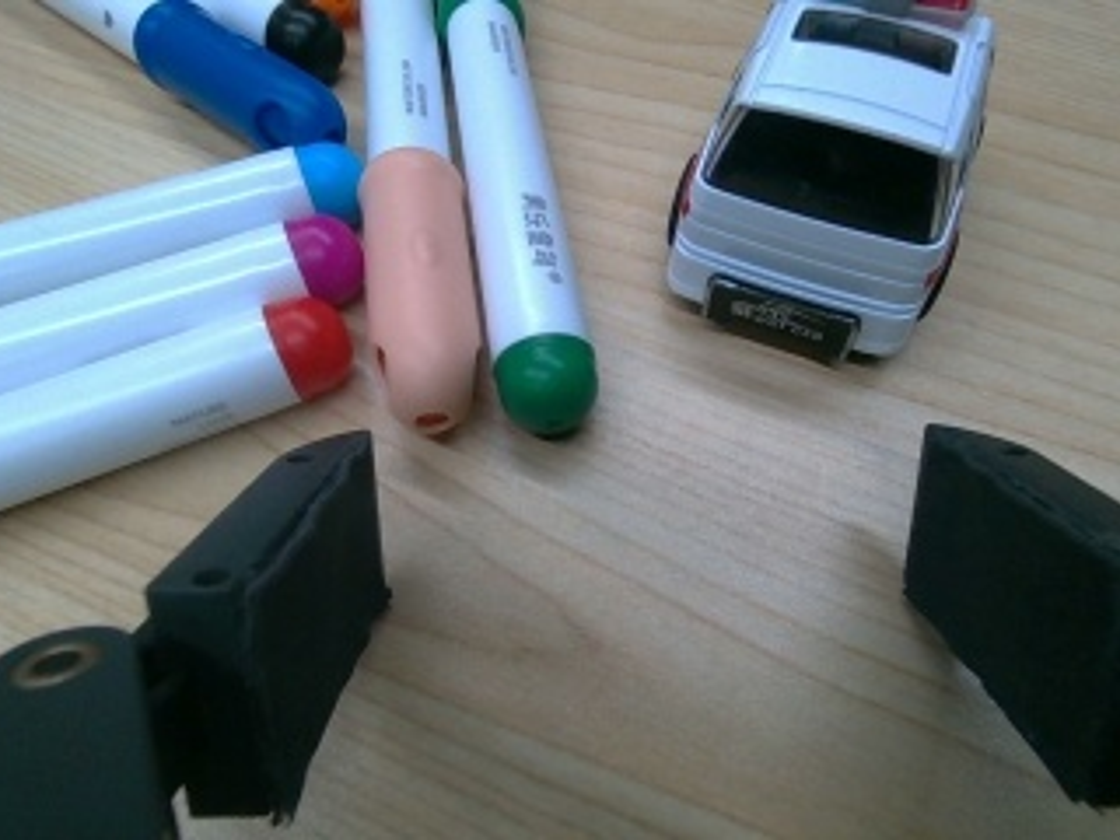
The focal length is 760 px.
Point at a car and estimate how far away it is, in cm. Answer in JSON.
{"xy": [813, 215], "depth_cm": 10.7}
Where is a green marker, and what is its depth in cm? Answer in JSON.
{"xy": [540, 351], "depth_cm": 10.5}
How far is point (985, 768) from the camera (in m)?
0.10
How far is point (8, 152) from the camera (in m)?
0.15
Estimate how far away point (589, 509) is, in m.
0.11
